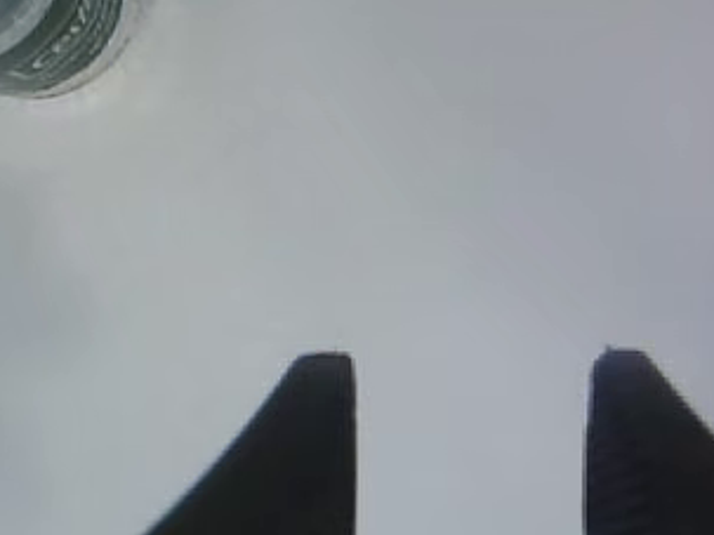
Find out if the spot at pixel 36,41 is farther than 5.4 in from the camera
Yes

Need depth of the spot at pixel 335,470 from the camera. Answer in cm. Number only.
10.7

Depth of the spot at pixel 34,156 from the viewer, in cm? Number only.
36.3

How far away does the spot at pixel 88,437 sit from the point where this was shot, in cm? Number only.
36.8

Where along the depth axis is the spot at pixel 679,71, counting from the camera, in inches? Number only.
13.7

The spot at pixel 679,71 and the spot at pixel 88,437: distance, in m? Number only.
0.211

